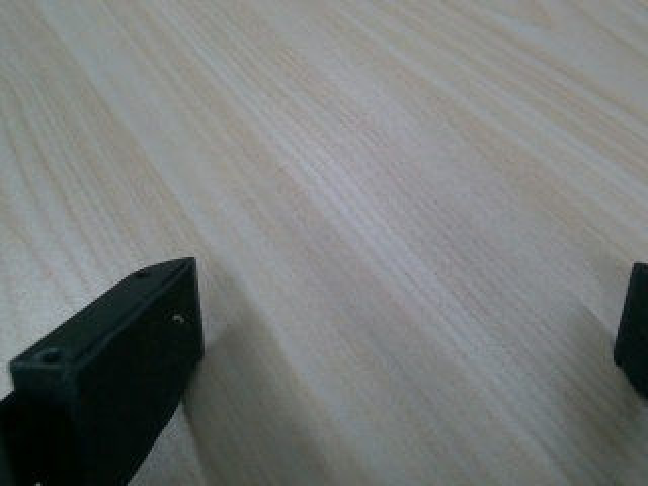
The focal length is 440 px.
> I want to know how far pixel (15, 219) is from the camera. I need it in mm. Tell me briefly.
The distance from the camera to pixel (15, 219) is 122mm.
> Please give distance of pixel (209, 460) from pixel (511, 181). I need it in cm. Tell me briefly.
A straight line from pixel (209, 460) to pixel (511, 181) would be 9.7cm long.
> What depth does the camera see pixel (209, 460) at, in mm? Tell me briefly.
Seen from the camera, pixel (209, 460) lies at a depth of 90mm.
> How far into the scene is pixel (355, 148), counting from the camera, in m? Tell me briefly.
Pixel (355, 148) sits 0.123m from the camera.
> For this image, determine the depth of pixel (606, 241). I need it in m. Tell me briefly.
In this image, the depth of pixel (606, 241) is roughly 0.103m.
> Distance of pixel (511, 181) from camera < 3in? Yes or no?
No.
